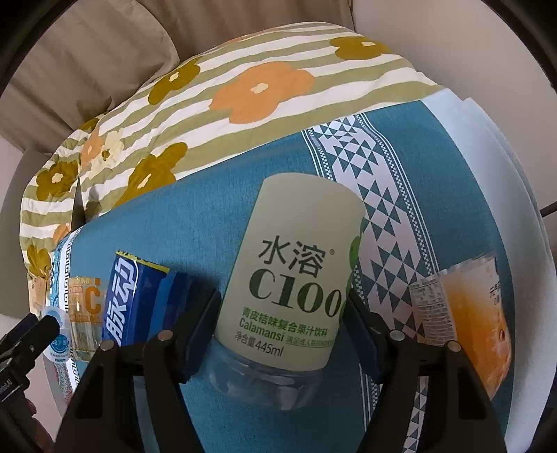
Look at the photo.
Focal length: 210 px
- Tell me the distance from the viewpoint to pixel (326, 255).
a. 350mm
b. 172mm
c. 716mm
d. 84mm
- d
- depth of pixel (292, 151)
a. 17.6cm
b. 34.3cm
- a
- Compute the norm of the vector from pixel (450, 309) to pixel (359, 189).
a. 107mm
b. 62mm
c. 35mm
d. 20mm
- a
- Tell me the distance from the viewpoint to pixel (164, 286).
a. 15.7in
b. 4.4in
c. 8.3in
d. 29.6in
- b
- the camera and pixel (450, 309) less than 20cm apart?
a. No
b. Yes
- b
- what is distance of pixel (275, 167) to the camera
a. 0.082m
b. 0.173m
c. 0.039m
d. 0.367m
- b
